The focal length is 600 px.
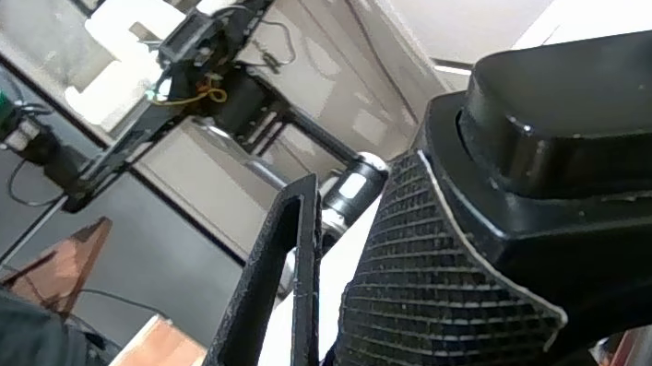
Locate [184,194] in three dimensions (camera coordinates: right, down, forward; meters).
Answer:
(-0.394, 0.033, 1.691)

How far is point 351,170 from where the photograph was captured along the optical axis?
1286 mm

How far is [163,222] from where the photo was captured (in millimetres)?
1617

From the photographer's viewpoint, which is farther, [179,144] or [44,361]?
[179,144]

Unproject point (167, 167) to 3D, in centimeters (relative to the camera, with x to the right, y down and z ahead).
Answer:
(-43.1, -4.1, 165.1)

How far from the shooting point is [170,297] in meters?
1.654

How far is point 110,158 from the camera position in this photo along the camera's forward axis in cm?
124.1

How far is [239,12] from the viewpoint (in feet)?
4.102

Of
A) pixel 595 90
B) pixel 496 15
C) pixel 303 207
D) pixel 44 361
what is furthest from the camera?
pixel 496 15

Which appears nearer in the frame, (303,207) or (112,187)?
(303,207)

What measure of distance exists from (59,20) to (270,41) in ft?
2.163

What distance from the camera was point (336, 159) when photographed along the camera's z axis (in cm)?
146.5

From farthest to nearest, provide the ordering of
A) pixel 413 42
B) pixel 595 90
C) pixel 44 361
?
pixel 413 42 → pixel 44 361 → pixel 595 90

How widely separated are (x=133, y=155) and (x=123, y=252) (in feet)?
1.105

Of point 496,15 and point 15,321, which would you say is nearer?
point 15,321

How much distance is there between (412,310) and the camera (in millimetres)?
59

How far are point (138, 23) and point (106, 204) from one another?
0.474 metres

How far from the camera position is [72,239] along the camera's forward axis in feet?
3.925

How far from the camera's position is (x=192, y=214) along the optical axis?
1717 millimetres

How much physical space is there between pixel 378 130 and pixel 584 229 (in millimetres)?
1761

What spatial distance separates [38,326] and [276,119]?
0.770 metres

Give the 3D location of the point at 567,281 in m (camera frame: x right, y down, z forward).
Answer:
(0.020, 0.008, 0.048)
